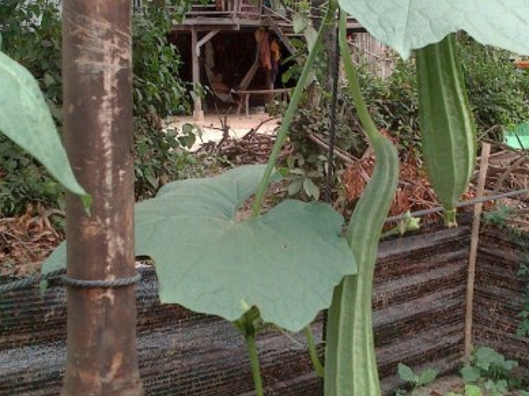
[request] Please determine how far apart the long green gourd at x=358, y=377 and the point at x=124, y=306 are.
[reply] 17.3 centimeters
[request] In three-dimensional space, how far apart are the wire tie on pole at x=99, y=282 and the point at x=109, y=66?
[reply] 14.8 centimeters
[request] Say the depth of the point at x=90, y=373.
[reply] 84.2 centimeters
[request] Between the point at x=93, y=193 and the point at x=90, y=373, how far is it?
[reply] 12.5 centimeters
